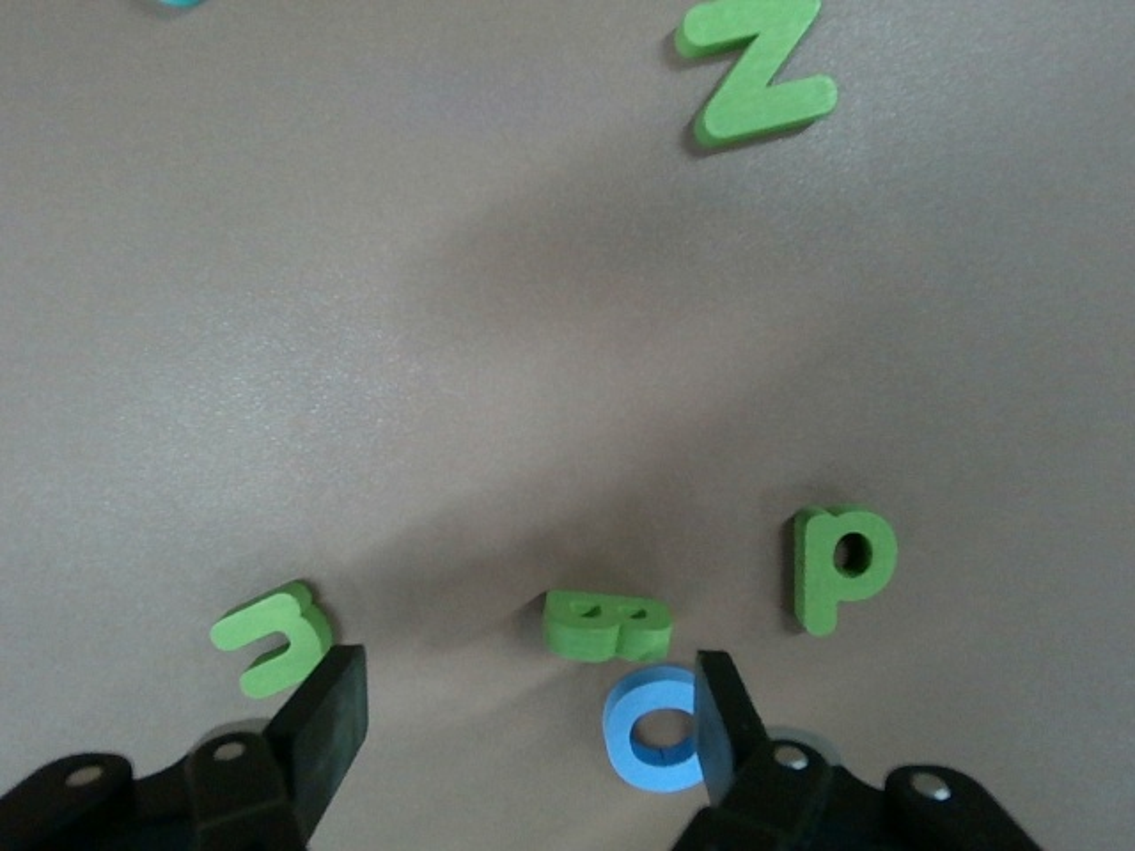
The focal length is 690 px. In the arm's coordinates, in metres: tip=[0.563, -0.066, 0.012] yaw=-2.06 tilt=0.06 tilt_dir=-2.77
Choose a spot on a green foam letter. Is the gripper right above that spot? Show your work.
Green foam letter: pixel (829, 584)
Where the gripper would land: (531, 658)
Error right in the picture: about 0.076 m
Error up in the picture: about 0.020 m
Picture right, in the arm's axes = (cos(yaw), sin(yaw)) = (cos(-2.06), sin(-2.06)) = (-0.470, -0.883)
Picture up, in the arm's axes = (-sin(yaw), cos(yaw)) = (0.883, -0.470)
Move = error right * picture right + error up * picture up = 0.076 * (-0.470, -0.883) + 0.020 * (0.883, -0.470) = (-0.018, -0.077) m
Target = tip + move = (0.563, -0.066) + (-0.018, -0.077) = (0.545, -0.143) m
Distance to move = sqrt((-0.018)^2 + (-0.077)^2) = 0.079 m
Lined up (within 0.02 m)? 0.079 >= 0.02, so no
